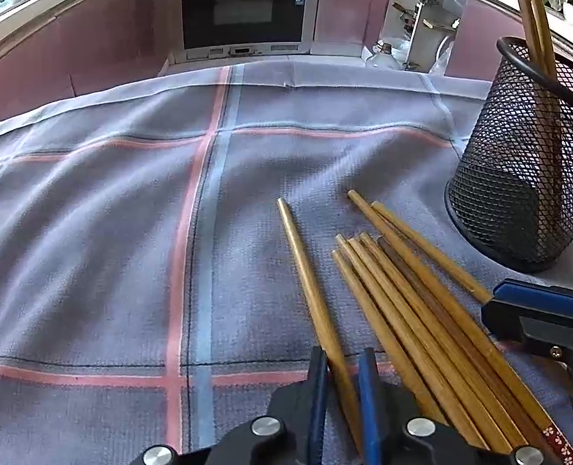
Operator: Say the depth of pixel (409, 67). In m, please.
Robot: Maybe 1.572 metres.
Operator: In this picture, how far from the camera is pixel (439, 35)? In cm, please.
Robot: That's 134.8 centimetres.
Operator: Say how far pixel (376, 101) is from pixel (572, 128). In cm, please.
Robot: The distance is about 16.4 centimetres.
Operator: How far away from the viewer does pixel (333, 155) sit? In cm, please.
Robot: About 19.9 centimetres.
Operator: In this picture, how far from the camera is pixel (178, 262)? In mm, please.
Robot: Around 149 millimetres.
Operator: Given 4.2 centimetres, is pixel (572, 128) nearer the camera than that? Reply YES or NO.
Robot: NO
